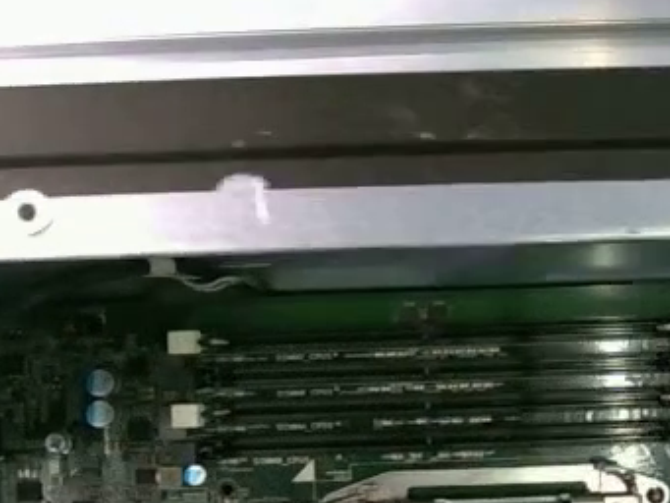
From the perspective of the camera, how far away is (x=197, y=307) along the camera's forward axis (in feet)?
0.748

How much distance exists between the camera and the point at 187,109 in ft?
0.273

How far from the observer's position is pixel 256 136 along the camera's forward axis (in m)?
0.083

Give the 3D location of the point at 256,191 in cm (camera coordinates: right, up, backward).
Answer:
(-0.8, 0.6, -8.3)

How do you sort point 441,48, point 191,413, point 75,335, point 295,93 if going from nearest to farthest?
point 295,93
point 191,413
point 75,335
point 441,48

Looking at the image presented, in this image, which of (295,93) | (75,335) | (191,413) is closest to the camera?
(295,93)

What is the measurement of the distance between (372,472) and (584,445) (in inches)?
2.47

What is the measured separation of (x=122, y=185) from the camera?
3.28 inches

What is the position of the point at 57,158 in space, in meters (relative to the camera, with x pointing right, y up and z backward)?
(-0.029, 0.010, -0.083)

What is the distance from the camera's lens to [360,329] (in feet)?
0.750

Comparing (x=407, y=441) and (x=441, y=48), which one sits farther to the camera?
(x=441, y=48)

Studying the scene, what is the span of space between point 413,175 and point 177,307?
0.514 ft

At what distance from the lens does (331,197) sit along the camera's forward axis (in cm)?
8.3

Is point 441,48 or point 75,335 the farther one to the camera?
point 441,48

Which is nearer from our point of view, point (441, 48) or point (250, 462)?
point (250, 462)

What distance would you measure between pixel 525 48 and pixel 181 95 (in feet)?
0.689

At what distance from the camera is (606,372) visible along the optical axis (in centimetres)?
22.7

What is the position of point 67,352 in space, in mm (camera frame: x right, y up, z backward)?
(-79, -30, -227)

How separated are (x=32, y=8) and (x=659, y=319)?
0.223m

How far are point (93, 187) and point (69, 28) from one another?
0.205 m

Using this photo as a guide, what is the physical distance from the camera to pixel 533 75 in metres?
0.084

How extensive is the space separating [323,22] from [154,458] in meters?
0.152

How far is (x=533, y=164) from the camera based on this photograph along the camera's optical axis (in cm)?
8.4
